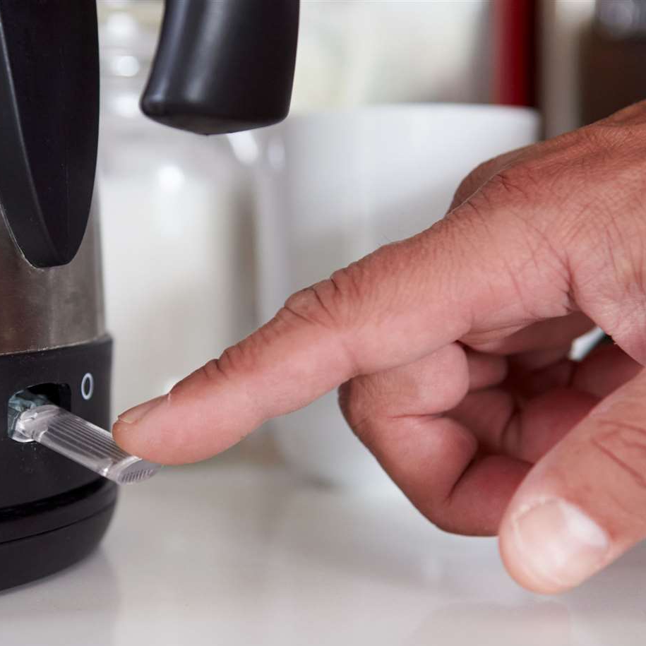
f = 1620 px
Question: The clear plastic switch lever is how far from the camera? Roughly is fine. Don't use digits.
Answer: thirty-two centimetres

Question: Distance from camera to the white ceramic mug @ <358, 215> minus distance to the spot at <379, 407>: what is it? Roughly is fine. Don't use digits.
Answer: seven centimetres

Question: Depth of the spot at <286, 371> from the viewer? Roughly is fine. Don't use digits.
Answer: thirty-two centimetres

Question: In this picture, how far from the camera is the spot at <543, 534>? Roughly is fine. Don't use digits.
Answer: twenty-six centimetres

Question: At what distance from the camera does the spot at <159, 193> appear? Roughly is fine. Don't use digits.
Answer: forty-nine centimetres

